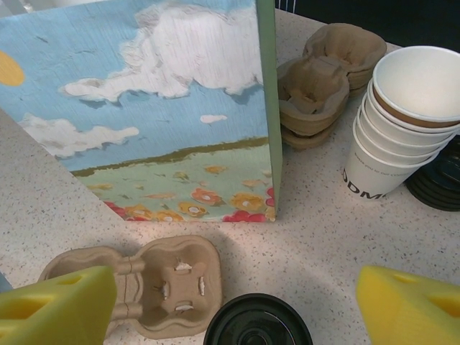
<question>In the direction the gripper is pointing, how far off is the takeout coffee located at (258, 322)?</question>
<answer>0.081 m</answer>
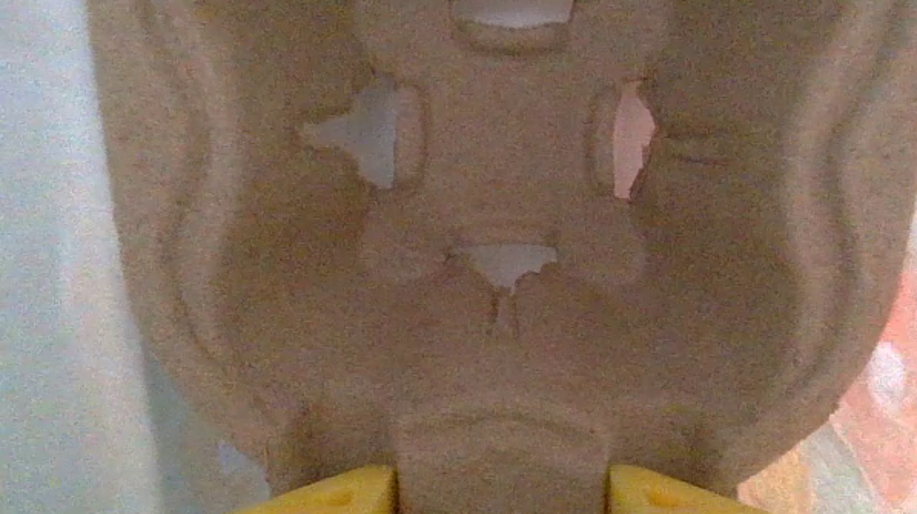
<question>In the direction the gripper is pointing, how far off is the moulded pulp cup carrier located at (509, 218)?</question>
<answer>0.053 m</answer>
